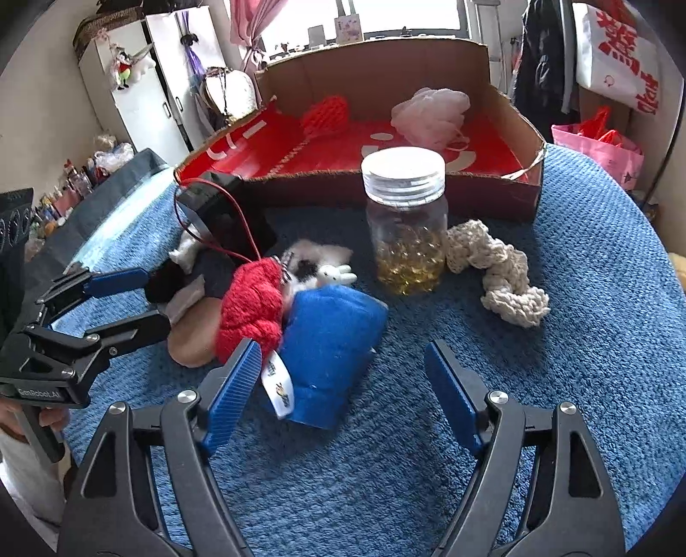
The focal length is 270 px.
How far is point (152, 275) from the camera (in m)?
0.18
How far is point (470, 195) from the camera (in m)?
0.17
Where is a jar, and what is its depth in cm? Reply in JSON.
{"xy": [403, 178], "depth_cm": 10.6}
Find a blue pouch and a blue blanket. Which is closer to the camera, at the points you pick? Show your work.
Blue pouch: at (334, 325), depth: about 13.2 cm
Blue blanket: at (377, 486), depth: about 8.8 cm
Comparison: 8.8 < 13.2
Answer: blue blanket
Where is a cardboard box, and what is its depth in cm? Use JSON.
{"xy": [375, 74], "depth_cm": 31.5}
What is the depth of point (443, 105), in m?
0.23
